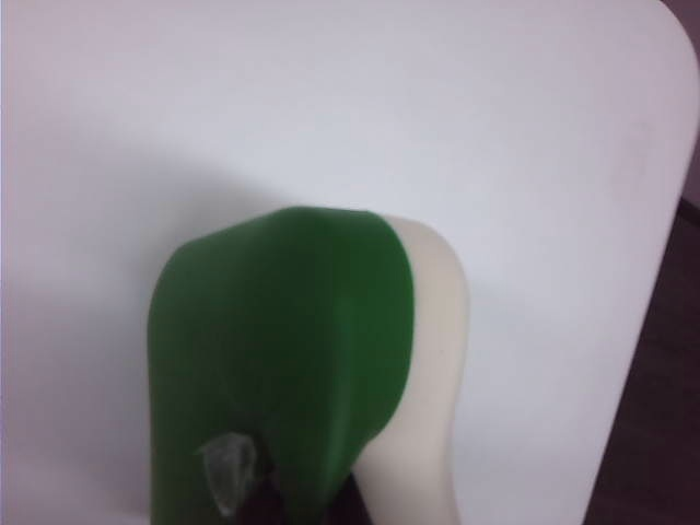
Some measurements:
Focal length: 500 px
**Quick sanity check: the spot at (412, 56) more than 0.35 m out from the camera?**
no

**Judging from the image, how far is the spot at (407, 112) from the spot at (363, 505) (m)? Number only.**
0.160

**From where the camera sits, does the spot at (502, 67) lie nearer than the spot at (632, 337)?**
yes

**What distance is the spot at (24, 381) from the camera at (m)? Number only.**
0.159

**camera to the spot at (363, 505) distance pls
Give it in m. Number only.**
0.080

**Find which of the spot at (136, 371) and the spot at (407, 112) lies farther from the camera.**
spot at (407, 112)

